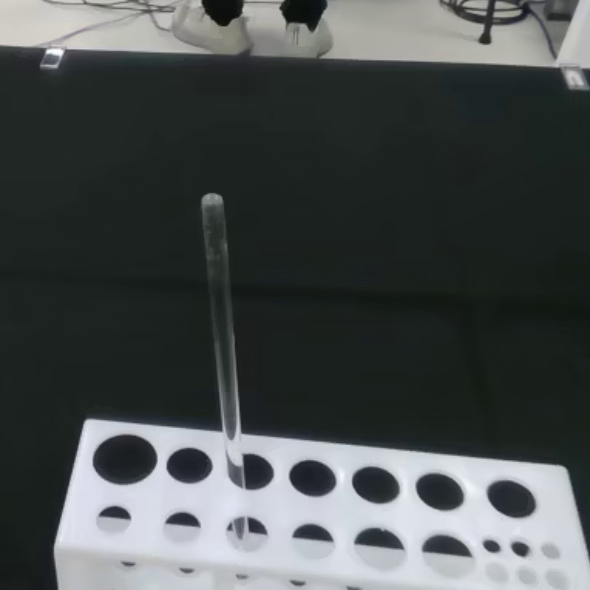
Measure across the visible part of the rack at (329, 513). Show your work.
True span ≈ 22.8 cm
Opposite edges: (64, 504), (575, 504)
Span in pixels = 575 - 64 = 511 px
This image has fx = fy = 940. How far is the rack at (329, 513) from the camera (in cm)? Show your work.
Distance from the camera = focal length × true span / span in pixels = 940 × 22.8 / 511 = 41.9 cm
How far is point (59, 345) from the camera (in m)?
0.62
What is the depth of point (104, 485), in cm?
43.1
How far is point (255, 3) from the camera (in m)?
2.63
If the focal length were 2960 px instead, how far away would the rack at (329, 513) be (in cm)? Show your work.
Distance from the camera = focal length × true span / span in pixels = 2960 × 22.8 / 511 = 132.1 cm
